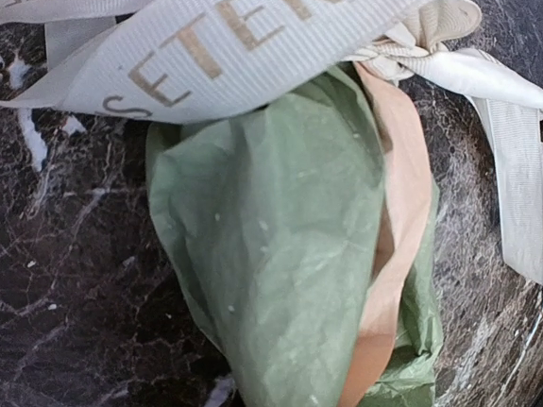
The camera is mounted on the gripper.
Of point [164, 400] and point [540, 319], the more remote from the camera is point [540, 319].
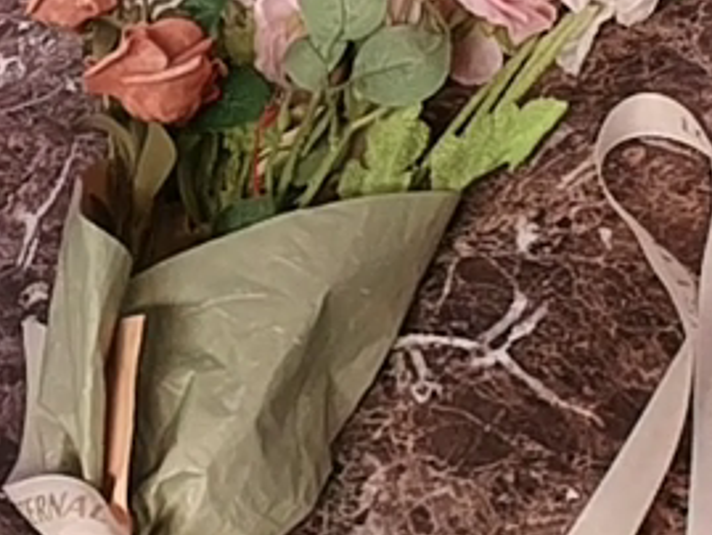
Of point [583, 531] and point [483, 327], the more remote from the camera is point [483, 327].
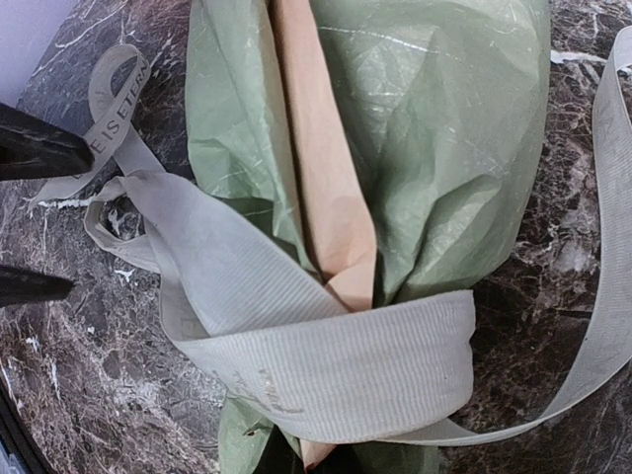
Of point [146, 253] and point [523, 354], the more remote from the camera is point [146, 253].
